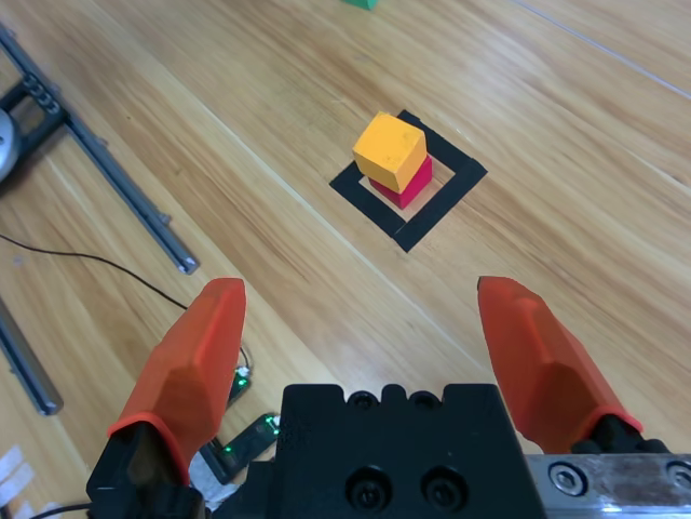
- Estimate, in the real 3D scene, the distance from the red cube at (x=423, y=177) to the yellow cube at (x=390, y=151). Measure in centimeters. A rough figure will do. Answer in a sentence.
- The distance from the red cube at (x=423, y=177) to the yellow cube at (x=390, y=151) is 6 centimeters.
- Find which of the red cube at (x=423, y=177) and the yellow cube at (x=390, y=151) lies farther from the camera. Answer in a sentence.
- Comparing how far the red cube at (x=423, y=177) and the yellow cube at (x=390, y=151) are from the camera, the farther is the red cube.
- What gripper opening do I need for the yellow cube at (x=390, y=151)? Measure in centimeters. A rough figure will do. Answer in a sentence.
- Width-wise, the yellow cube at (x=390, y=151) comes in at 5 centimeters.
